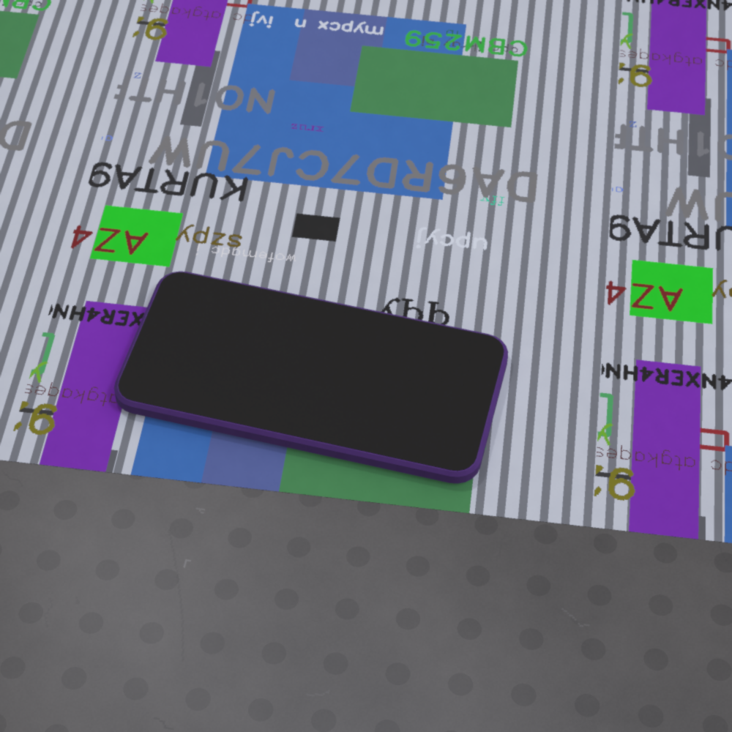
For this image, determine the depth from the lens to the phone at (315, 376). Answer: 75.7 cm.
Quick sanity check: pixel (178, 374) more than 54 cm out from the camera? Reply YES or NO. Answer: YES.
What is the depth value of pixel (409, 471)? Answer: 73.3 cm.
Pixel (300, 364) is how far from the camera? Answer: 76.1 cm.
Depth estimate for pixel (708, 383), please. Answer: 76.8 cm.
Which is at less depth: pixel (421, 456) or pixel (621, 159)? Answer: Pixel (421, 456).
